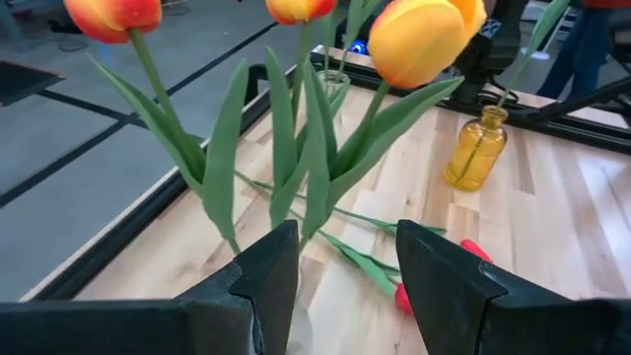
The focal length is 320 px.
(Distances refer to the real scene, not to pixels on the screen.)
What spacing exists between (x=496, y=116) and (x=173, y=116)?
0.43 meters

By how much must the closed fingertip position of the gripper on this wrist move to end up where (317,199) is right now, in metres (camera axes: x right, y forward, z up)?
(-0.010, 0.053, 0.009)

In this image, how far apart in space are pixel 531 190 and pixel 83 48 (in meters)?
3.44

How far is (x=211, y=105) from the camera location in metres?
2.22

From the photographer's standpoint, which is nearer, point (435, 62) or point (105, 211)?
point (435, 62)

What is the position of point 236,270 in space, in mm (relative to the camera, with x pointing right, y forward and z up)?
(-18, 70, -20)

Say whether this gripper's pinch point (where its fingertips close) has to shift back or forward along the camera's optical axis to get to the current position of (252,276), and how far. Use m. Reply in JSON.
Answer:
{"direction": "back", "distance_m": 0.043}

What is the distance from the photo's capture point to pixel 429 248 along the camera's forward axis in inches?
3.21

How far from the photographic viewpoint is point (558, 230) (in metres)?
0.46

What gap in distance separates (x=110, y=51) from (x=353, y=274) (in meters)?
3.21

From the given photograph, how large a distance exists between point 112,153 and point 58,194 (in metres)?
0.35

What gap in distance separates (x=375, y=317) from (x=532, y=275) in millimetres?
218

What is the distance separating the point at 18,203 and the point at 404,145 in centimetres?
180.1

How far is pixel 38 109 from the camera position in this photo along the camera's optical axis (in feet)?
6.64

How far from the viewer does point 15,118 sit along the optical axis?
1.94 m

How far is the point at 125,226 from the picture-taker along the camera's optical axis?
0.38 metres

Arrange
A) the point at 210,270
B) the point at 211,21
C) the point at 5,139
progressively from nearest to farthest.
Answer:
the point at 210,270 < the point at 5,139 < the point at 211,21

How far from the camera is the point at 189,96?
2.29 metres

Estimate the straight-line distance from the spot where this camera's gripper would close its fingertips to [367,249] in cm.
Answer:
30.9

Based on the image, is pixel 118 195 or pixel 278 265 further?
pixel 118 195

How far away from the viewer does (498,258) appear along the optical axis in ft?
1.36

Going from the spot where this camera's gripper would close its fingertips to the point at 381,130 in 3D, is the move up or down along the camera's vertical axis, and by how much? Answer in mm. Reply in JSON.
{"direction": "up", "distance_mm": 42}

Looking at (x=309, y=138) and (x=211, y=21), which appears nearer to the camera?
(x=309, y=138)

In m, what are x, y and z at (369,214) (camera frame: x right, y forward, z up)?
(0.071, 0.452, -0.048)

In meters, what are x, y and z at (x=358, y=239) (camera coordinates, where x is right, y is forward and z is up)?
(0.052, 0.417, -0.077)

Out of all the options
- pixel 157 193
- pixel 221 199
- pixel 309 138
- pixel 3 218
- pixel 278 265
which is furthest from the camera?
pixel 3 218

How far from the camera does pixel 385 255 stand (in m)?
0.40
